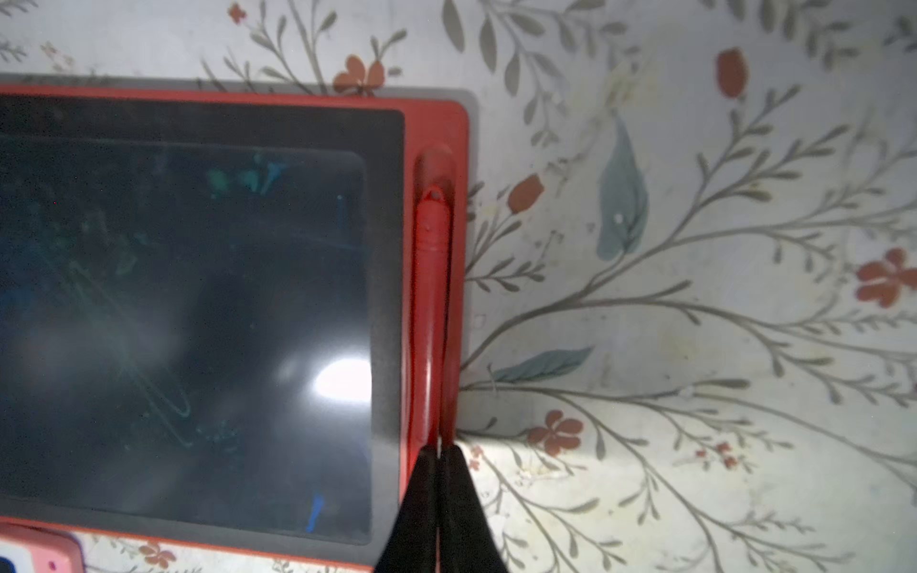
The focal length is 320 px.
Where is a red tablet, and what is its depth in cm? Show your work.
Pixel: (198, 308)
Edge pixels: (218, 547), (235, 94)
Size in pixels = sqrt((235 - 218)^2 + (547 - 94)^2) = 453 px
Real size: about 14.4 cm
Depth = focal length * real size / size in pixels = 320 * 14.4 / 453 = 10.2 cm
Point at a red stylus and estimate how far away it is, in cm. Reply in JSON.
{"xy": [431, 257], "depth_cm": 8.3}
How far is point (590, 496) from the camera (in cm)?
10.4
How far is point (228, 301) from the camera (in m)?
0.09
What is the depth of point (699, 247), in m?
0.08
